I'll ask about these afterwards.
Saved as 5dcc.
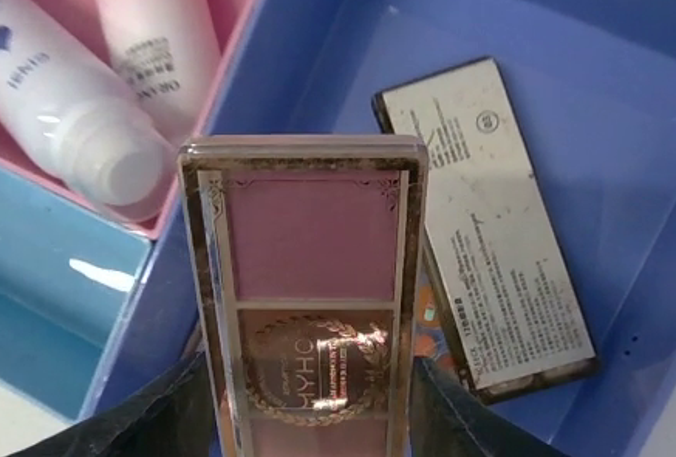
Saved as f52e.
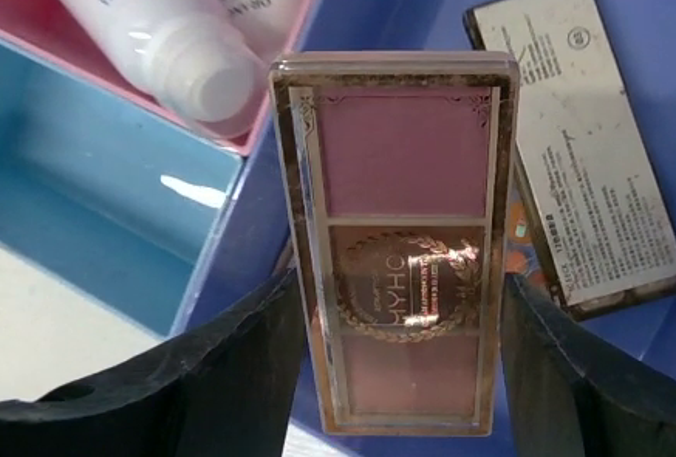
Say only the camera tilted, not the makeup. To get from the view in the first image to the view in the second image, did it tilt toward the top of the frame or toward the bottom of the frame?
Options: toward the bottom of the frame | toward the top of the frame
toward the bottom of the frame
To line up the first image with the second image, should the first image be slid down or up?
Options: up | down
up
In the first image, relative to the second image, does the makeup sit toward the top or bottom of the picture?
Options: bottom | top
bottom
